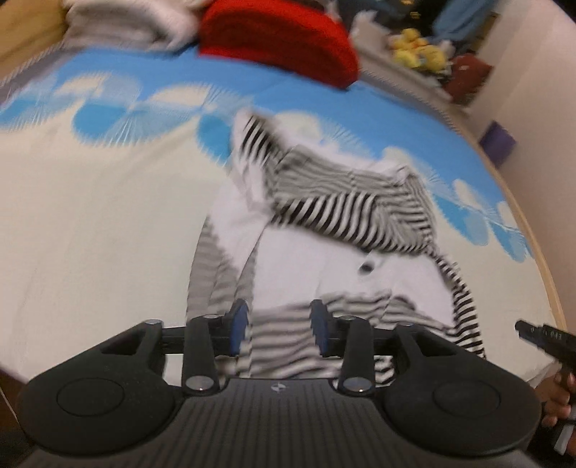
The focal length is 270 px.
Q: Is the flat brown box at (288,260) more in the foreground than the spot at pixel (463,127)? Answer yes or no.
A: There isn't a flat brown box in this view.
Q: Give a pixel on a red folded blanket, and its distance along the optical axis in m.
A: (277,39), 0.671 m
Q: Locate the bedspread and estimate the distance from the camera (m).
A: (90,223), 0.297 m
